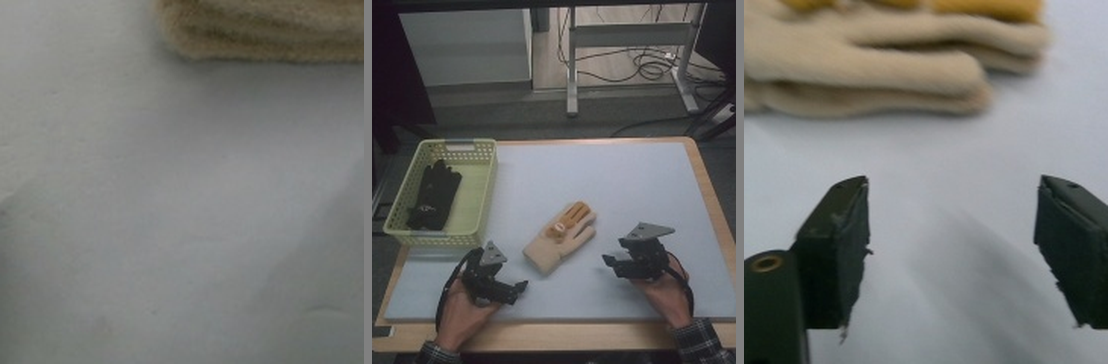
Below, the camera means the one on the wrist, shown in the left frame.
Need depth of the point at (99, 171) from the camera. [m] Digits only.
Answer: 0.105
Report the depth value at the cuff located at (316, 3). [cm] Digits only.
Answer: 9.9
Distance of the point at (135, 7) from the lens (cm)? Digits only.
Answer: 12.8
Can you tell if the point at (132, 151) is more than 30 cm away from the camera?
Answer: no
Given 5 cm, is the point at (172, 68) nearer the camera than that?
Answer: no
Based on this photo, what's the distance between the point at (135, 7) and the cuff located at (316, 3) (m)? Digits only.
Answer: 0.054
